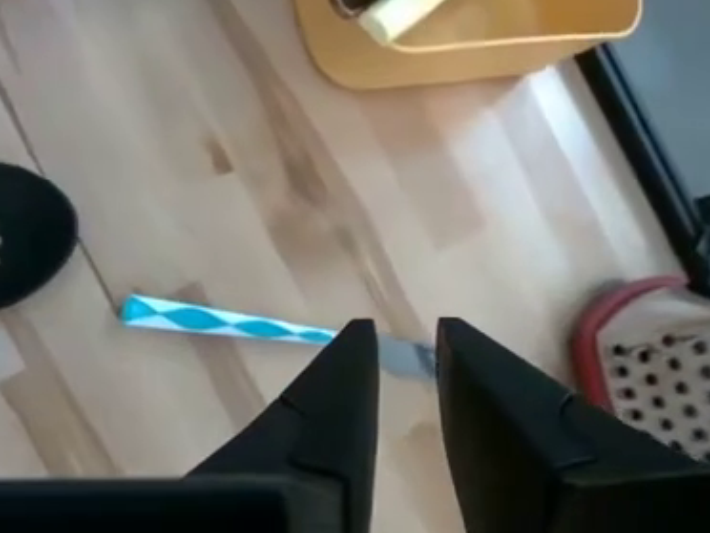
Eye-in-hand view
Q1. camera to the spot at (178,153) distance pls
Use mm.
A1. 323 millimeters.

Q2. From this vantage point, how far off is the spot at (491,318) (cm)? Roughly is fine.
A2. The camera is 38 centimeters from the spot at (491,318).

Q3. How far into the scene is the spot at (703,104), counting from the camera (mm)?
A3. I'd estimate 1818 millimeters.

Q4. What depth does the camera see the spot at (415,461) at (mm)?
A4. About 347 millimeters.

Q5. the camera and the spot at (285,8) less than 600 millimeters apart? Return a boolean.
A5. True

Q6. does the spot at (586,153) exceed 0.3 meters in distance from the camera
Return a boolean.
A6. True

